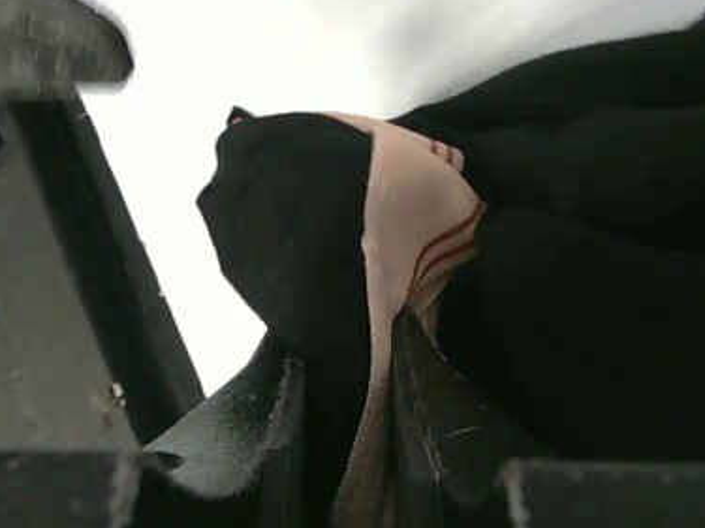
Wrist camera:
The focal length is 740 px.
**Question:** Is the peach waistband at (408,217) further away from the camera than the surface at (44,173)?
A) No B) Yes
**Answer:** A

